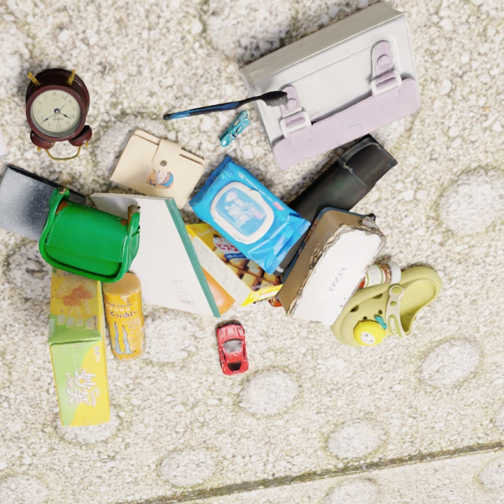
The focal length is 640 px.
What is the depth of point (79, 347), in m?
0.88
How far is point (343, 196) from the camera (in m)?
0.88
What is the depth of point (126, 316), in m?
0.97
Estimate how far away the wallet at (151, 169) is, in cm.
88.9
